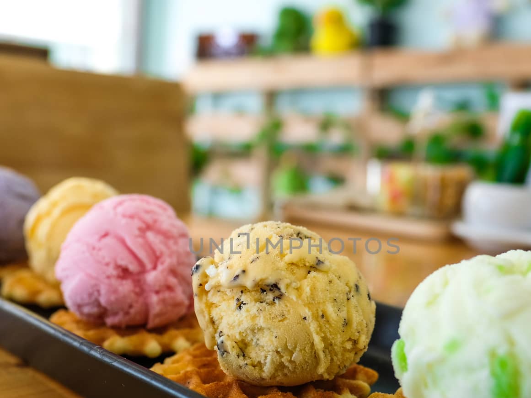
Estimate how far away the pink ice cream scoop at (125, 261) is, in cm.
36.1
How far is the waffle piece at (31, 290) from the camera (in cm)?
38.9
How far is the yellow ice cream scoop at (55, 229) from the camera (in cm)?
40.6
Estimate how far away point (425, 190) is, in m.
0.665
